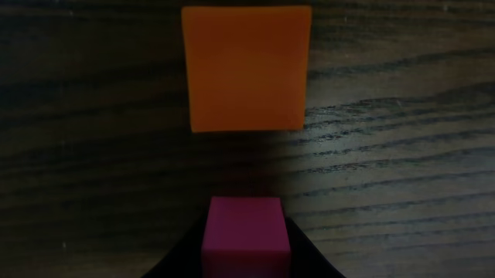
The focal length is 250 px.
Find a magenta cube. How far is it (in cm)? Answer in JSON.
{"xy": [246, 247], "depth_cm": 7.1}
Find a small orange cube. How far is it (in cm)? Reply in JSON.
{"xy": [246, 42], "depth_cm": 5.2}
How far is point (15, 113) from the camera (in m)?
0.081
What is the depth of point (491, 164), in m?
0.094
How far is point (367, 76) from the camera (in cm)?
8.1
